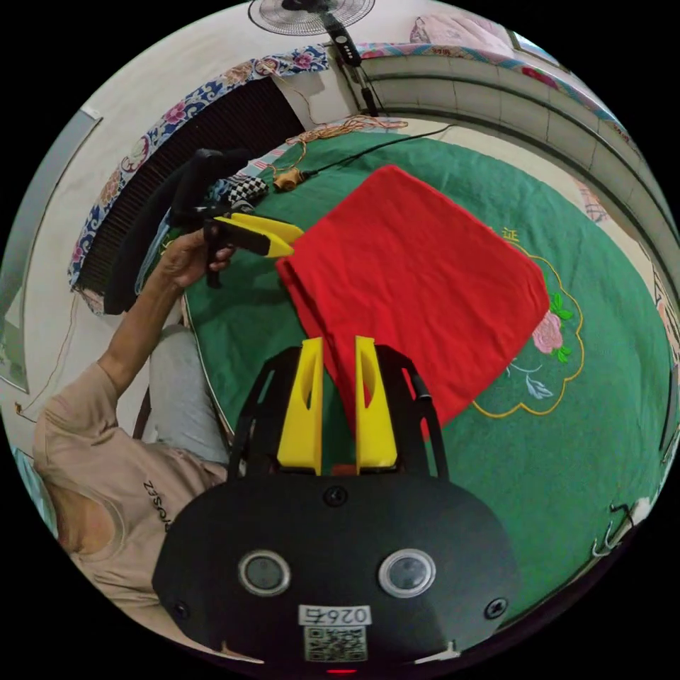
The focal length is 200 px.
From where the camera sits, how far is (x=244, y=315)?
0.369m

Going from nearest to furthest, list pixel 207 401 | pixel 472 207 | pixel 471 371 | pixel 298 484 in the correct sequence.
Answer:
pixel 298 484
pixel 471 371
pixel 472 207
pixel 207 401

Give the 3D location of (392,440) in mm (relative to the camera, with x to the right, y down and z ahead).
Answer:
(19, 35, 65)

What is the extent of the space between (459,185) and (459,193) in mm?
26

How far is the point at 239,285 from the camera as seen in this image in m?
0.404

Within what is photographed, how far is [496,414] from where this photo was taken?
0.190 m

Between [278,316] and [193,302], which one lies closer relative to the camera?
[278,316]

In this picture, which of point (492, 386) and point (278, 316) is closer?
point (492, 386)

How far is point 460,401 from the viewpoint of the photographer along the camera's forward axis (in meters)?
0.198

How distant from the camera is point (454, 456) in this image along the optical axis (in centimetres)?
19.4

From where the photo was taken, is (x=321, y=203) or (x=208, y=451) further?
(x=321, y=203)

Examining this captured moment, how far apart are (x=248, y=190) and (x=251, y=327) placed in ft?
1.498

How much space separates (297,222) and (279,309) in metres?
0.239

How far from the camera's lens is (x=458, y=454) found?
19.4 cm

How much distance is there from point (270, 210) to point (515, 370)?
66.7cm

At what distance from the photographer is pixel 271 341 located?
1.070ft

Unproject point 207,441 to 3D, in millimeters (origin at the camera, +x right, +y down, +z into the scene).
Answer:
(-276, 200, 321)

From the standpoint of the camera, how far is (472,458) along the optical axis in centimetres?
18.6

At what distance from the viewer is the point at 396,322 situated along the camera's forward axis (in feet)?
0.798

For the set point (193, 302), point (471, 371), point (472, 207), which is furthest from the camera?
point (193, 302)

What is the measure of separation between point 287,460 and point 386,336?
20.3 cm

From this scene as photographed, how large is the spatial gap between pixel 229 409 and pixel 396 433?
1.168 feet

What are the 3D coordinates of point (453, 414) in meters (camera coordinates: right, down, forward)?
(0.128, 0.080, 0.197)
